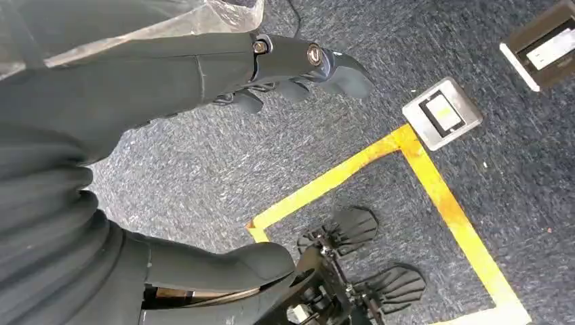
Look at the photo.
Query: Find the depth of the spot at (520,128).
[1] 0.34 meters
[2] 0.56 meters
Result: [2] 0.56 meters
Query: Is it more than 1.3 meters from the camera to the spot at (523,213)?
[1] Yes
[2] No
Result: [2] No
Query: Is distance camera to the spot at (466,44) smaller than 1.3 meters?
[1] No
[2] Yes
Result: [2] Yes
Query: From where this photo was taken, how far away is the spot at (407,181)?
[1] 0.66 meters
[2] 0.96 meters
Result: [1] 0.66 meters
Query: What is the distance between the camera and the spot at (529,306)?
[1] 0.07 meters
[2] 0.15 meters
[3] 0.29 meters
[4] 0.59 meters
Result: [4] 0.59 meters
Query: need distance the spot at (523,213) to the spot at (520,128)
[1] 0.17 meters
[2] 0.09 meters
Result: [1] 0.17 meters
Query: Estimate the distance from the camera to the spot at (245,196).
[1] 0.59 meters
[2] 0.87 meters
Result: [2] 0.87 meters
Query: Does the spot at (547,120) fall at a range of less than 1 meter from the camera?
[1] No
[2] Yes
Result: [2] Yes
